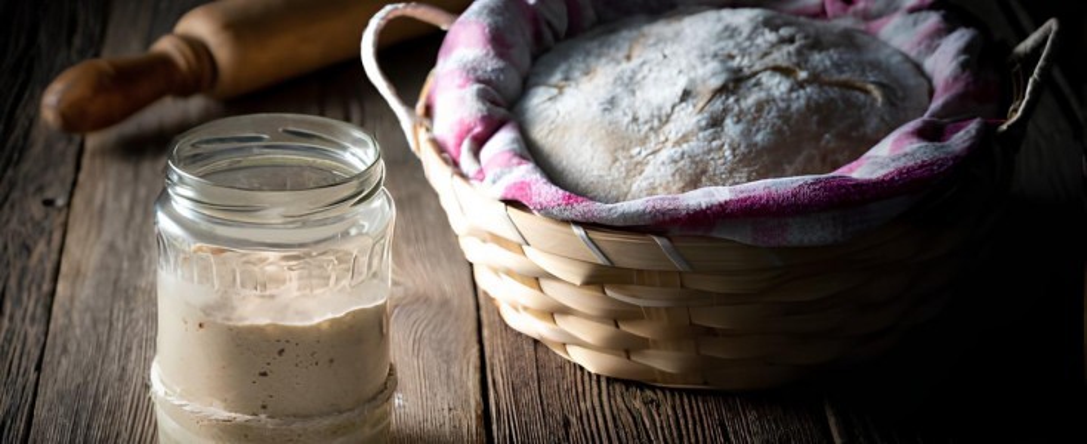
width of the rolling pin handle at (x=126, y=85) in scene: 2.9 cm
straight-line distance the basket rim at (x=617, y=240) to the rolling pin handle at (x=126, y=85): 36.1 cm
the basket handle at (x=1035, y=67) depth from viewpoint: 85.0 cm
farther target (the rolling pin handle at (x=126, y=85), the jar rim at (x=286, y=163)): The rolling pin handle
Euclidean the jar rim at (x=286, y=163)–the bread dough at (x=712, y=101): 19.4 cm
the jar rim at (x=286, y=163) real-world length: 8.2 cm
